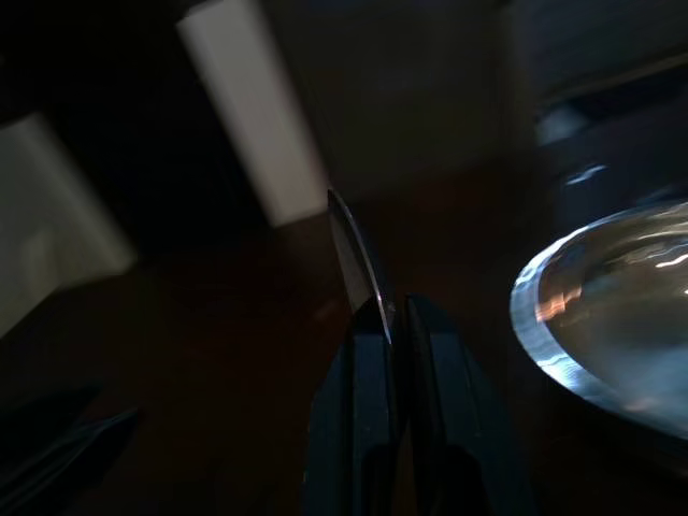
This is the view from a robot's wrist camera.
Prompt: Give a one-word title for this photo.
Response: Blade

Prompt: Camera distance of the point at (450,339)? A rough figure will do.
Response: Approximately 85 mm.

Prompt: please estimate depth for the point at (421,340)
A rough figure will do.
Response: 85 mm, roughly.

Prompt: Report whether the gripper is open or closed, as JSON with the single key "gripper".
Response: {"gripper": "closed"}

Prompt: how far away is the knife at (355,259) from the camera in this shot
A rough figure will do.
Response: That's 117 mm.

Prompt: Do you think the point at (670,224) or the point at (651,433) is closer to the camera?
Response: The point at (651,433) is closer.

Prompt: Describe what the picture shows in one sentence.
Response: In a dimly lit, blurry scene, a dark gripper holds a pointed blade upright above a dark brown surface, with a shiny, round metallic object partly in view on the right.

